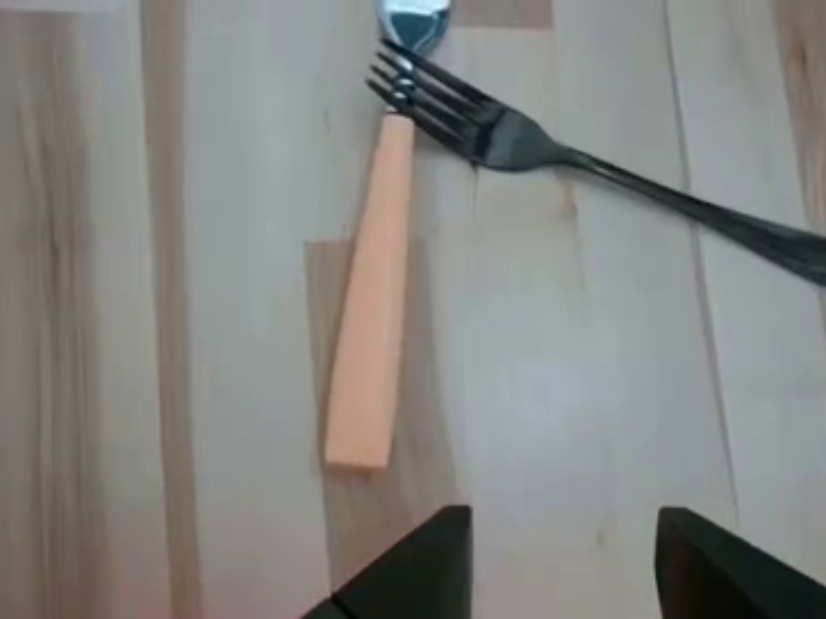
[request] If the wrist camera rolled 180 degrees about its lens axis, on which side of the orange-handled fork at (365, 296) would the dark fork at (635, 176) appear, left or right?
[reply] left
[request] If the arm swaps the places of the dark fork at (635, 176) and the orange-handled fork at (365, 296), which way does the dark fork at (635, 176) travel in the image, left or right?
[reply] left
